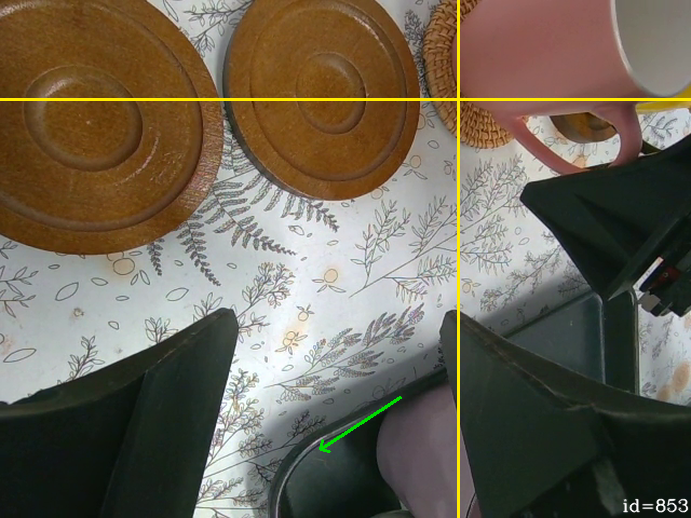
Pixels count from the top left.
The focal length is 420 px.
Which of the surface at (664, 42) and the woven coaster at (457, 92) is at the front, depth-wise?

the surface at (664, 42)

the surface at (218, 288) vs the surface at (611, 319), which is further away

the surface at (611, 319)

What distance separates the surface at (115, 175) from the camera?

approximately 0.175 m

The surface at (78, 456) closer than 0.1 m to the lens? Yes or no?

yes

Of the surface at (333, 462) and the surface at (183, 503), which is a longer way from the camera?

the surface at (333, 462)

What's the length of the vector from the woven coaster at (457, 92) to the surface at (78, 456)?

approximately 0.260 m

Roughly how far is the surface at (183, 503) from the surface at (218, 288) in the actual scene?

approximately 0.122 m

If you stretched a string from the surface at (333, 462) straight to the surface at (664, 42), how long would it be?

approximately 0.281 m

